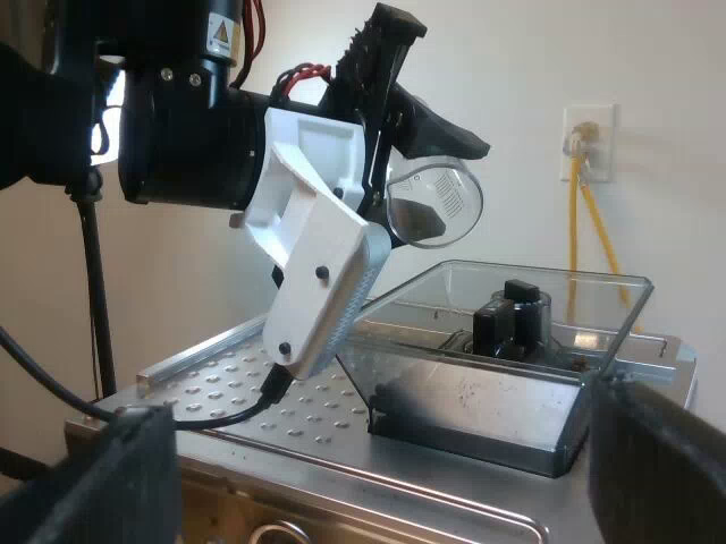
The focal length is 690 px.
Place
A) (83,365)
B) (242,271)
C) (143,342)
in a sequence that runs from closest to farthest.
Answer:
(242,271) → (143,342) → (83,365)

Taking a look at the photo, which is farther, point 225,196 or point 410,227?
point 410,227

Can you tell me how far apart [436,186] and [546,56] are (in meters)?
0.830

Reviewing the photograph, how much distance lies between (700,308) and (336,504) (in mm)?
951

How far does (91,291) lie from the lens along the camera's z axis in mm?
1273

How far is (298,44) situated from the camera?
1.321 meters

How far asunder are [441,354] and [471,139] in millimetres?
136

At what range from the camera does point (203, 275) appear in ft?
5.136

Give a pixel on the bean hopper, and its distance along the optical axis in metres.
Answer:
[499,390], 0.312 metres

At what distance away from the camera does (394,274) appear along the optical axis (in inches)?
52.12

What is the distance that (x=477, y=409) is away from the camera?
0.319 meters

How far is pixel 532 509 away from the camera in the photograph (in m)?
0.285

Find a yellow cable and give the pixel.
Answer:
(602,236)

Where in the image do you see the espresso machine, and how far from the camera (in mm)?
[228,390], 412 mm

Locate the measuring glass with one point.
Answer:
[438,204]

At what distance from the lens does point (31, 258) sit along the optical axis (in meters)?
1.918

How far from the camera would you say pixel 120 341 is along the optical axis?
1.739 meters

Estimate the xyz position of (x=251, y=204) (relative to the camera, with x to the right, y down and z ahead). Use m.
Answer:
(-0.057, -0.038, 0.325)

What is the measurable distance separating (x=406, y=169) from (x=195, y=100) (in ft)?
0.399

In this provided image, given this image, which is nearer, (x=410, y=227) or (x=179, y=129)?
(x=179, y=129)

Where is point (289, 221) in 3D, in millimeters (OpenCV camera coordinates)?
(-38, -29, 316)
